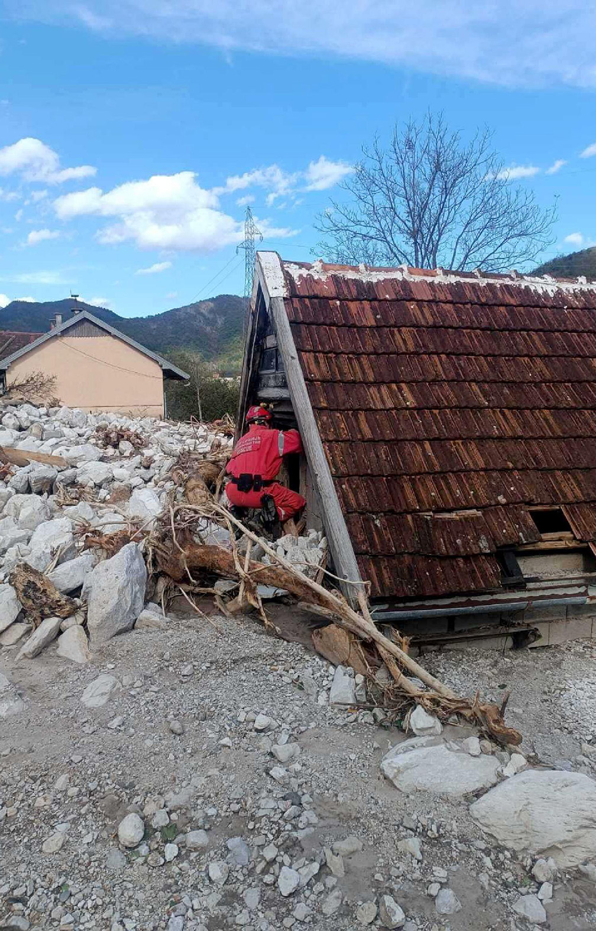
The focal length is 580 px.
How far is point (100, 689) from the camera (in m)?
4.14
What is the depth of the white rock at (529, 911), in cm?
258.0
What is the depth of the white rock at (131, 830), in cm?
296.5
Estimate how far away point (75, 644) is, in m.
4.70
